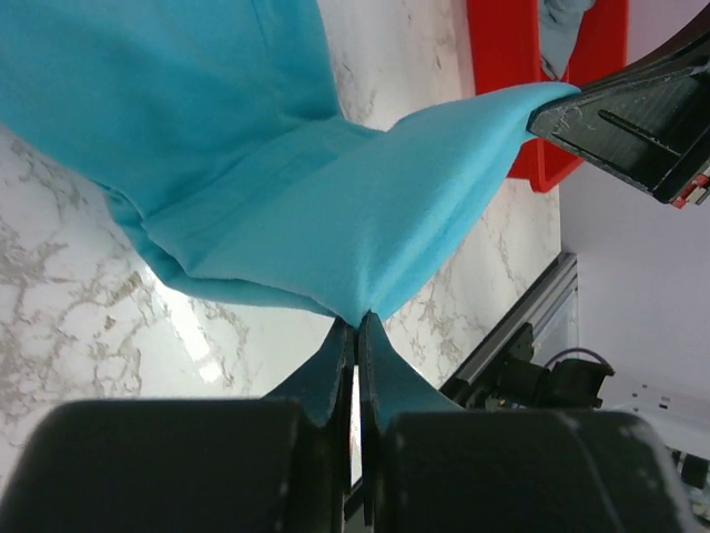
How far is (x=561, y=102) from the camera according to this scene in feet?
0.728

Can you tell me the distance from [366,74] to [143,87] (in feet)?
0.648

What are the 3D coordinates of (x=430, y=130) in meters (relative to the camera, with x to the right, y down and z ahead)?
(0.031, -0.062, 0.196)

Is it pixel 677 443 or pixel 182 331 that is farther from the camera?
pixel 677 443

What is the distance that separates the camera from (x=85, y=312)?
247 mm

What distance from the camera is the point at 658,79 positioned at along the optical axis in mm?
214

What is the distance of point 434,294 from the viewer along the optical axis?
495 millimetres

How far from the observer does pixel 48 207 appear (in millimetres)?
226

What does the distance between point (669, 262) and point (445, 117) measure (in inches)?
27.13

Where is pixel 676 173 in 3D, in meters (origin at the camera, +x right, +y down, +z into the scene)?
(0.169, -0.051, 0.231)

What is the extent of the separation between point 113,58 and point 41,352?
160 mm

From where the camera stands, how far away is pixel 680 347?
772mm

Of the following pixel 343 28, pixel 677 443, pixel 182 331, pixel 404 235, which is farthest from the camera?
pixel 677 443

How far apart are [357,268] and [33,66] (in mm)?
176

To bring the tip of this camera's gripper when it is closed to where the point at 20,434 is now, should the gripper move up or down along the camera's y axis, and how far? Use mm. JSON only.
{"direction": "down", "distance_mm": 72}

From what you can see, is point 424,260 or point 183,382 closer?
point 424,260

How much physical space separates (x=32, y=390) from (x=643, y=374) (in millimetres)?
971

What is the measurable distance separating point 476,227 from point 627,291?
0.429 meters

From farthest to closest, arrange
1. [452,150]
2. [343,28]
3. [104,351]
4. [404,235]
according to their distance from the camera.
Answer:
[343,28] → [104,351] → [452,150] → [404,235]

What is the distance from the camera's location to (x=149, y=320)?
0.274 meters

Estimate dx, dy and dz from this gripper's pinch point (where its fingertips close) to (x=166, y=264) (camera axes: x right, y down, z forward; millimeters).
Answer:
(-110, -20, 99)

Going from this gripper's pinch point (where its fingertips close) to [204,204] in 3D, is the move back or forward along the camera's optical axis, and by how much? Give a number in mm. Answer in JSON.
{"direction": "forward", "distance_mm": 114}

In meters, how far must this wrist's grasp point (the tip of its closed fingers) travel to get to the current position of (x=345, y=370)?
0.055

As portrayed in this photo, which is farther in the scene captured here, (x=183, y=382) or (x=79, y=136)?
(x=183, y=382)

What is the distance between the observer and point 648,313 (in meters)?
0.778

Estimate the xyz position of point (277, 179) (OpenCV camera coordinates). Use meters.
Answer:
(-0.056, -0.059, 0.290)

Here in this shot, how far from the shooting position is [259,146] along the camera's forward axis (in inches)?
11.66
